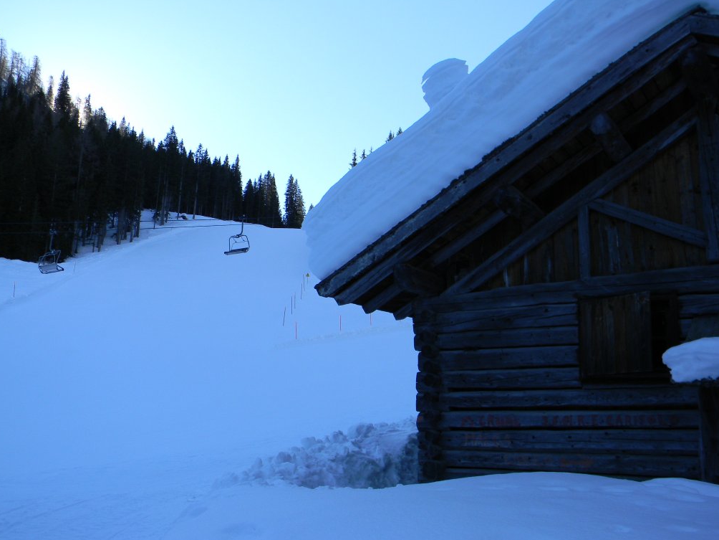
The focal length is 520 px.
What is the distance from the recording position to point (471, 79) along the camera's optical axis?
5.51 m

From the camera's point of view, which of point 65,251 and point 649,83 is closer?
point 649,83

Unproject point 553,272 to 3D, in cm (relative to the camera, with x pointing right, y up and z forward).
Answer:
(227, -3, 612)

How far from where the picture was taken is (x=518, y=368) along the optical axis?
6.06m

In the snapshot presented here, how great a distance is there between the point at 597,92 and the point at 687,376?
3.09 metres

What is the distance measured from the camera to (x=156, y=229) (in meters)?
68.9

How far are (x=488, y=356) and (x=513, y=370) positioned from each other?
13.2 inches

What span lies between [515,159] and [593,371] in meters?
2.45

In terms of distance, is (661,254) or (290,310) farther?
(290,310)

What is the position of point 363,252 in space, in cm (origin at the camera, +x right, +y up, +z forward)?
(5, 21, 610)

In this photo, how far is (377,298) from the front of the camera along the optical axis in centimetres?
700

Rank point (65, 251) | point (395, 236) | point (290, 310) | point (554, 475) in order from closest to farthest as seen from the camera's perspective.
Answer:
point (554, 475) < point (395, 236) < point (290, 310) < point (65, 251)

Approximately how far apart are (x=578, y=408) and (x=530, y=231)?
2.08 metres

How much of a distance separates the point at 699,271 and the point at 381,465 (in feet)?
17.6

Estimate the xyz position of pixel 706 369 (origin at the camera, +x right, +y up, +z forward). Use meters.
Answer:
(2.32, -0.67, 3.50)

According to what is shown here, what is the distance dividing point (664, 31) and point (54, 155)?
70.4 meters

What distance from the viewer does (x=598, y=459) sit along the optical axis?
18.0ft

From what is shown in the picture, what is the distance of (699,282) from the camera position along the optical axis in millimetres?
5336

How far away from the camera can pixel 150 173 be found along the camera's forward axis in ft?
252

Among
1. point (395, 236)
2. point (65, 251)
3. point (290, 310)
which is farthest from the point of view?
point (65, 251)

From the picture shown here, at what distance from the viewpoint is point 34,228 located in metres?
52.4

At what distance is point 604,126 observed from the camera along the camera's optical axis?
5.55 metres
